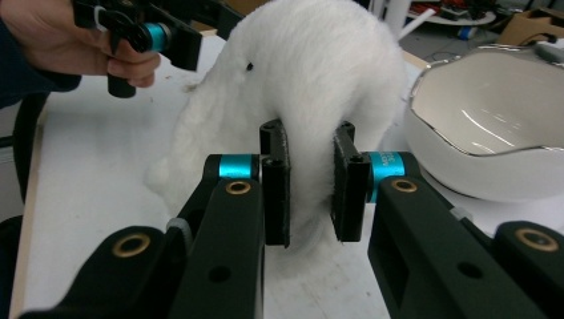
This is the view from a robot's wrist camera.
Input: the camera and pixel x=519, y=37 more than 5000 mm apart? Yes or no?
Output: No
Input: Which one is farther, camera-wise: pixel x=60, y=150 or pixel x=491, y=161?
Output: pixel x=60, y=150
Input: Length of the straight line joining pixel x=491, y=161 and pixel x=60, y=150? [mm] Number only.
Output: 372
